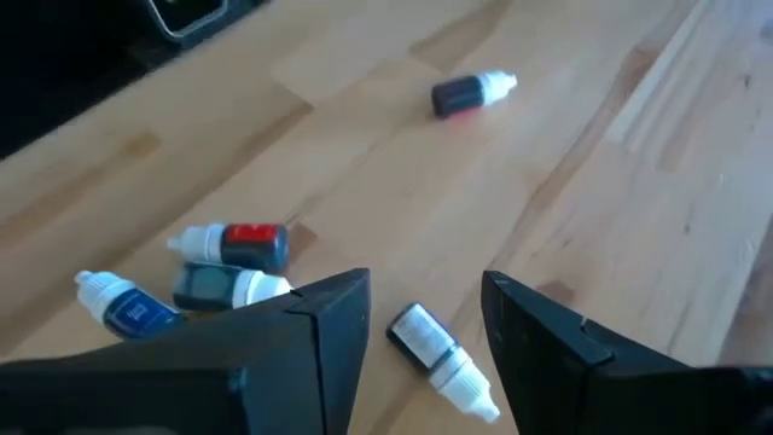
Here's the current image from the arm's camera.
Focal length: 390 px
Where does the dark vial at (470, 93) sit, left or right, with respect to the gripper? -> right
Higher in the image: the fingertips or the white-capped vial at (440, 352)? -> the fingertips
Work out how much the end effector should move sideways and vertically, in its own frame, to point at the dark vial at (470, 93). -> right: 30 millimetres and up: 44 millimetres
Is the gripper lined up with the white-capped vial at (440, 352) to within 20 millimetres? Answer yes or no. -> no
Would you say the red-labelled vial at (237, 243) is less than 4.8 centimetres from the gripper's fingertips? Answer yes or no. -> no
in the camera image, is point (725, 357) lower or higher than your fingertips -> lower
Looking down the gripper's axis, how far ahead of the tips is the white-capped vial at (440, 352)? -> roughly 18 millimetres
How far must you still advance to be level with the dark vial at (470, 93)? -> roughly 123 millimetres
